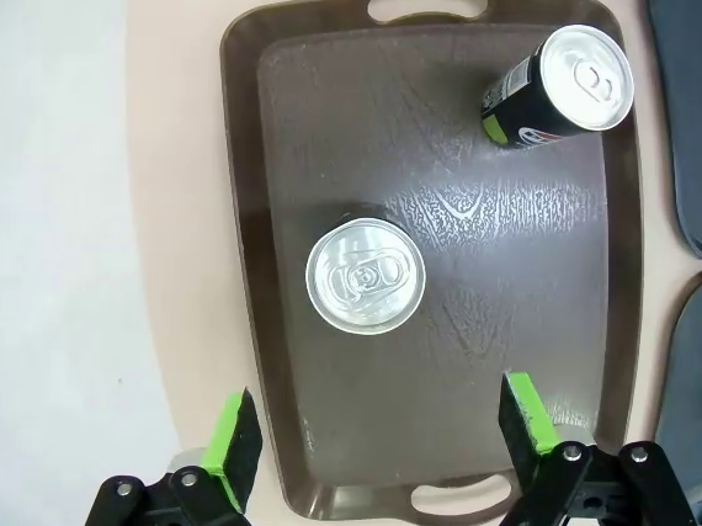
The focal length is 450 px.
pixel (287,315) observed depth:
32.1 cm
less depth (the brown tray near (457,264) vs the Pepsi can near (560,88)):
The Pepsi can
the grey-patterned can near (366,274) depth from viewpoint:
19.3 cm
pixel (42,291) z-depth:
33.5 cm
nearer of pixel (131,398) and pixel (605,191):
Pixel (605,191)
the Pepsi can near (560,88) → the grey-patterned can near (366,274) length:
12.2 cm
extra depth of pixel (118,21) over pixel (387,283):
9.7 cm
